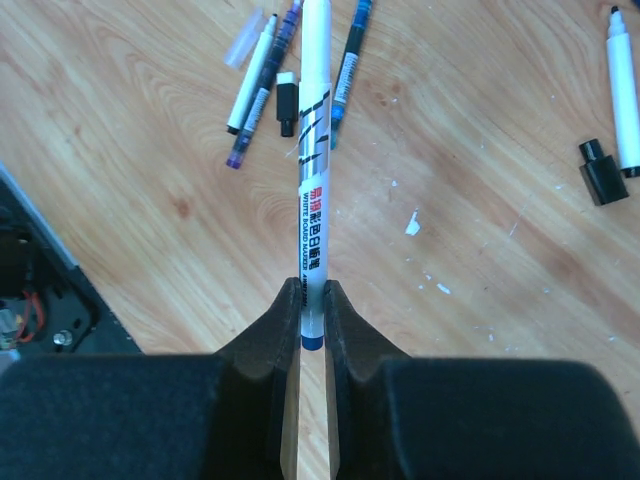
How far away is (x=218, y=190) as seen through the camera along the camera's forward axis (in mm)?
286

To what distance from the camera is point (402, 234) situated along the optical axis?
0.240 metres

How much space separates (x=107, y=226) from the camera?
0.327 meters

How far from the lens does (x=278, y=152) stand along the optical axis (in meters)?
0.268

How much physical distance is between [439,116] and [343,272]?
0.112 m

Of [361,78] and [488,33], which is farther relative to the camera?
[361,78]

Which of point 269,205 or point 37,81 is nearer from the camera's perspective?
point 269,205

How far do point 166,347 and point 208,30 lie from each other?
0.245m

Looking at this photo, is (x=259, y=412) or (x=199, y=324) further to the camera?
(x=199, y=324)

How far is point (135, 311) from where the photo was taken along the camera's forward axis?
32.0 cm

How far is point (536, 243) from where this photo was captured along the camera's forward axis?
21.4 cm

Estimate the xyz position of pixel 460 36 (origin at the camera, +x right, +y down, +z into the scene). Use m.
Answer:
(0.083, -0.117, 0.224)

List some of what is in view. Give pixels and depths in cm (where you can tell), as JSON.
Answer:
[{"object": "white pen", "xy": [315, 150], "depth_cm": 12.1}, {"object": "blue pen", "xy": [349, 60], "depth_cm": 23.9}, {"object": "purple pen", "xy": [261, 100], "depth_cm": 26.3}, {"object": "clear cap", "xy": [243, 45]}]

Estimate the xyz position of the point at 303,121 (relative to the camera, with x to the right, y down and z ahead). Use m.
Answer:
(-0.004, -0.036, 0.119)

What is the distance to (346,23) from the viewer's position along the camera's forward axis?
0.810 feet

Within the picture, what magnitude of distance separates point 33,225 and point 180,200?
16.6 cm

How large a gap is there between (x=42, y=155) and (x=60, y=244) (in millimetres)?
84

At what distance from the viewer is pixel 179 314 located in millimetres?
303
